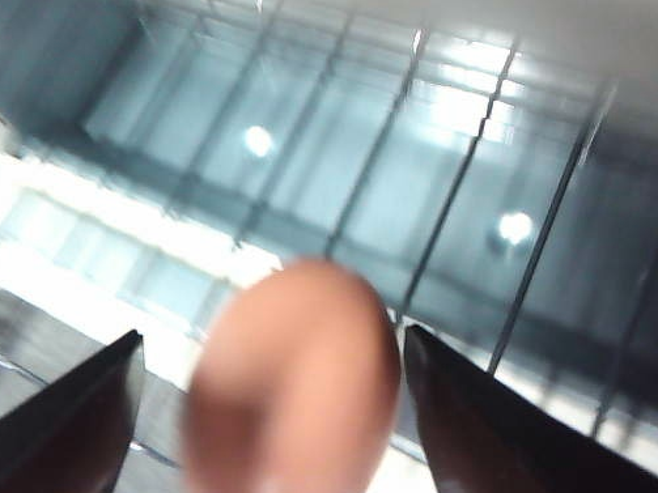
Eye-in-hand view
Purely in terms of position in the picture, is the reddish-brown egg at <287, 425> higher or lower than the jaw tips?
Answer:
lower
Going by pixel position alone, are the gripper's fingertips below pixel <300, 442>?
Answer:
no
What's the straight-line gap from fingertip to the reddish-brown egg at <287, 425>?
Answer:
0.019 metres
